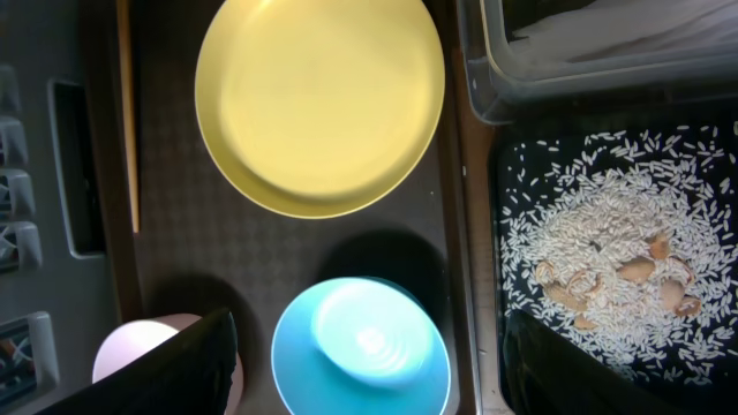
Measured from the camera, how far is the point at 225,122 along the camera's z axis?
0.294 metres

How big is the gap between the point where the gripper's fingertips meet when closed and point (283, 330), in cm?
17.8

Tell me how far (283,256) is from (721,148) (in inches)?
11.85

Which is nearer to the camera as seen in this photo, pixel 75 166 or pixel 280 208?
pixel 280 208

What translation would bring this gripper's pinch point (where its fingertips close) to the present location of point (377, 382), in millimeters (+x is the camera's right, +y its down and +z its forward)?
(9, 100, 191)

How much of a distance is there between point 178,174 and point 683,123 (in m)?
0.365

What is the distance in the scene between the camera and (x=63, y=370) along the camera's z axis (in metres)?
0.294

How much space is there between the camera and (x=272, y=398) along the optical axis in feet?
1.016

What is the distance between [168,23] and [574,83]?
309 millimetres

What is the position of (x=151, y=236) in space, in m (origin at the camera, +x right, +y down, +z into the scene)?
(-0.186, 0.027, 0.324)

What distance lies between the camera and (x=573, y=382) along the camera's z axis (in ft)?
0.212

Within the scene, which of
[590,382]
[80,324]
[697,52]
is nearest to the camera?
[590,382]

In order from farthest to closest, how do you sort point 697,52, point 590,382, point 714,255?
point 714,255 > point 697,52 > point 590,382

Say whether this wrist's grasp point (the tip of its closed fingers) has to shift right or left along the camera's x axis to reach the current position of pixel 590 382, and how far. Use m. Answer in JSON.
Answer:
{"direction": "right", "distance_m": 0.037}

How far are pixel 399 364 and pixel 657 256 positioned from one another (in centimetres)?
18.7

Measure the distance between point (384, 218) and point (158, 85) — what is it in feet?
0.722

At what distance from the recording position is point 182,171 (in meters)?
0.312

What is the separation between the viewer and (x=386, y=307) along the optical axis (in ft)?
0.913

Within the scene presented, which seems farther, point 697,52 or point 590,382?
point 697,52

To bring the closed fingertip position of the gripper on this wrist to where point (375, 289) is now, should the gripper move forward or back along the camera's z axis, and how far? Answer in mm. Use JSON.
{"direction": "forward", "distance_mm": 184}

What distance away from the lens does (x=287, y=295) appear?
29.9 centimetres

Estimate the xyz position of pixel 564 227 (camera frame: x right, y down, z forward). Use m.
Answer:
(0.132, 0.015, 0.248)

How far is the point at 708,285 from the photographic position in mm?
232

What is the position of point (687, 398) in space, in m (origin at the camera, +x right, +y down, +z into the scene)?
(0.208, 0.125, 0.240)

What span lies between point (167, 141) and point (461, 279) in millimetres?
262

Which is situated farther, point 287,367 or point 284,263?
point 284,263

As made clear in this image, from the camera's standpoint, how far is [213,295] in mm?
315
